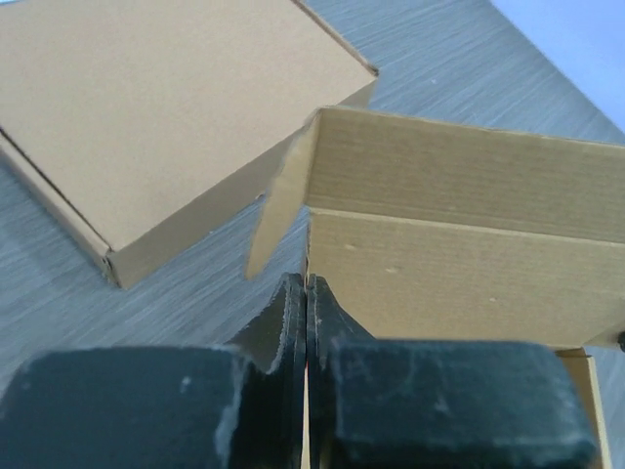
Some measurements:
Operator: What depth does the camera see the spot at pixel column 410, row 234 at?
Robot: The camera is 0.152 meters from the spot at pixel column 410, row 234.
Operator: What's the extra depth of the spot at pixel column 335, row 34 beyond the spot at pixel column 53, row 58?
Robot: Roughly 0.098 meters.
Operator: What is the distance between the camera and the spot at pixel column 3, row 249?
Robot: Roughly 0.240 meters.
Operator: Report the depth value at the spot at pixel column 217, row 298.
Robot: The camera is 0.272 meters from the spot at pixel column 217, row 298.
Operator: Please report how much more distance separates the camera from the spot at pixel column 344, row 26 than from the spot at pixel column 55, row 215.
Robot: It's 0.205 meters farther away.
